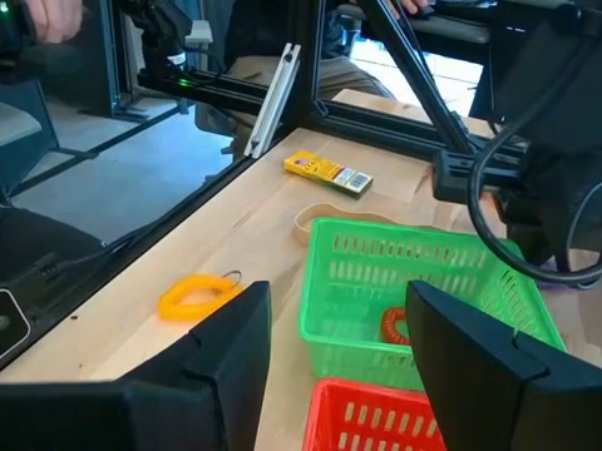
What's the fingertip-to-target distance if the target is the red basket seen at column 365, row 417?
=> approx. 128 millimeters
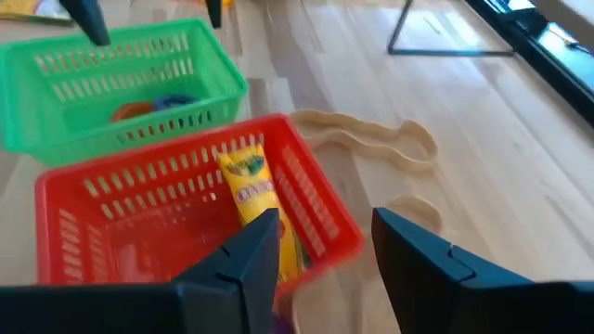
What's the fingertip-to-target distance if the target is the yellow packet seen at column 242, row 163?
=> approx. 111 millimeters
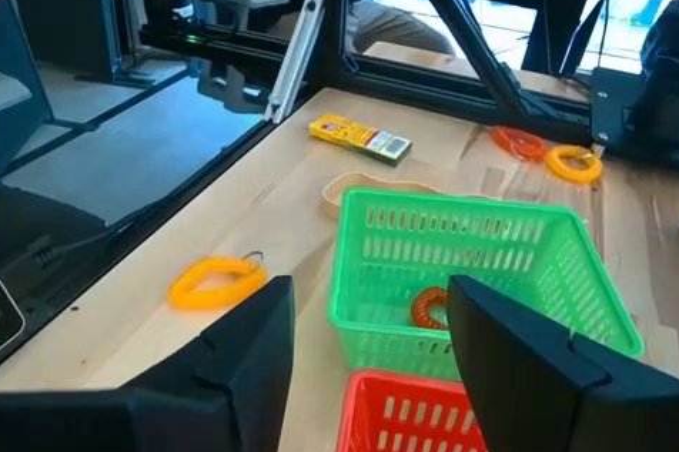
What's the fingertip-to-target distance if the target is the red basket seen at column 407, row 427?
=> approx. 131 millimeters
